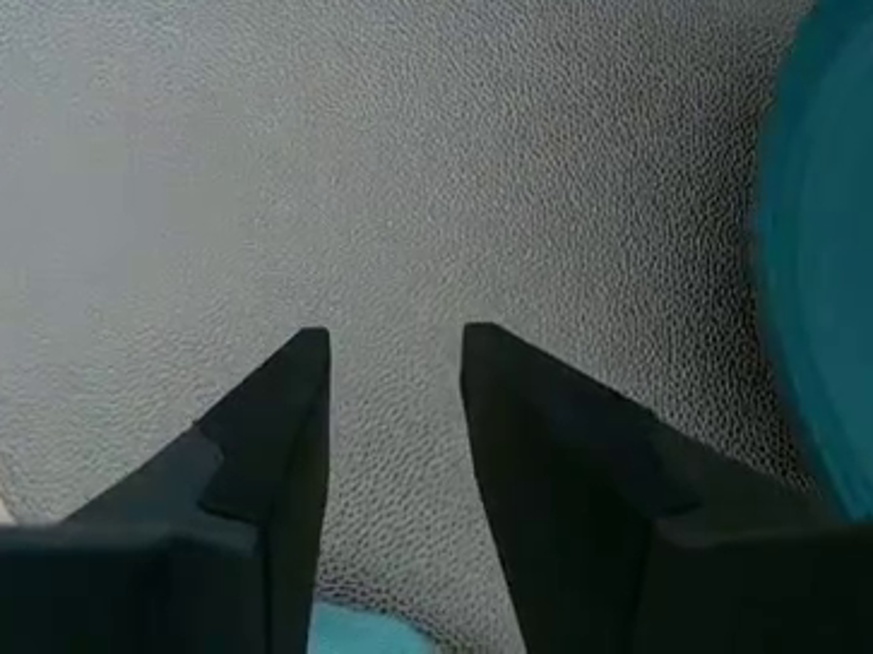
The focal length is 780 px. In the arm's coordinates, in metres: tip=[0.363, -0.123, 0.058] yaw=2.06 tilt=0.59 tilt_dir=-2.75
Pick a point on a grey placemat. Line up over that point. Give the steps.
Grey placemat: pixel (345, 78)
Where the gripper would land: (355, 386)
Offset right in the image ≈ -0.001 m
Offset up in the image ≈ 0.074 m
Image right, in the arm's axes = (cos(yaw), sin(yaw)) = (cos(2.06), sin(2.06)) = (-0.470, 0.883)
Image up, in the arm's axes = (-sin(yaw), cos(yaw)) = (-0.883, -0.470)
Move = offset right * image right + offset up * image up = -0.001 * (-0.470, 0.883) + 0.074 * (-0.883, -0.470) = (-0.065, -0.036) m
New position = tip + move = (0.363, -0.123) + (-0.065, -0.036) = (0.298, -0.159) m
Length of the move = sqrt((-0.065)^2 + (-0.036)^2) = 0.074 m
Lined up to begin with (within 0.02 m)? 0.074 >= 0.02, so no
